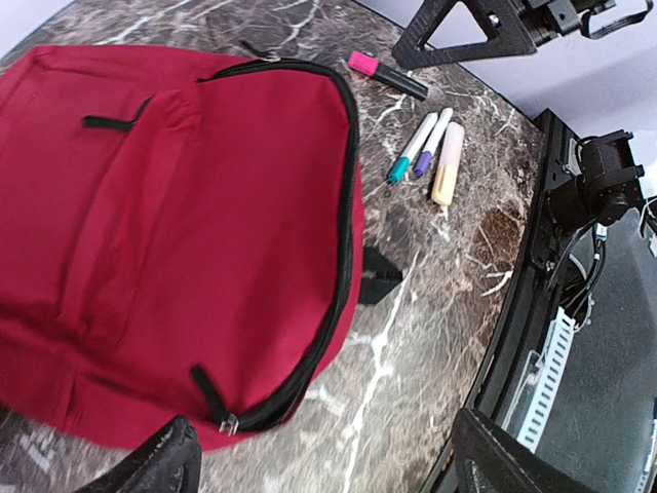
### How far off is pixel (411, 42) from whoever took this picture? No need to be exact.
17cm

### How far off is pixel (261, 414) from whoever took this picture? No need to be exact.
19cm

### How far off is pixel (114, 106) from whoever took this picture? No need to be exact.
26cm

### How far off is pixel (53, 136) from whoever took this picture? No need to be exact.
25cm

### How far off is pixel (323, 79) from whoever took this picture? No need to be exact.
24cm

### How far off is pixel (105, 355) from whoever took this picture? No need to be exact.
22cm

